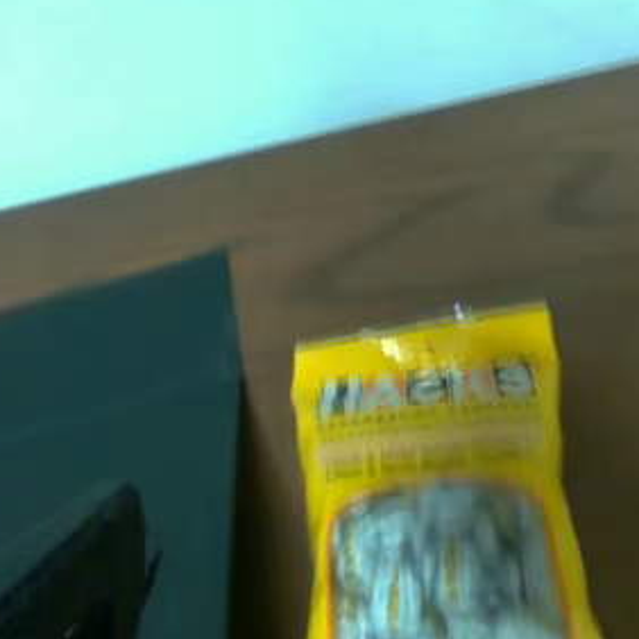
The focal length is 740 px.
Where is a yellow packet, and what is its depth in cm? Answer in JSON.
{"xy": [452, 599], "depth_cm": 24.7}
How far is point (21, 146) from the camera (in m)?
0.424
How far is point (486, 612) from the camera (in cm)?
24.4
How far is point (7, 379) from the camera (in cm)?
35.9
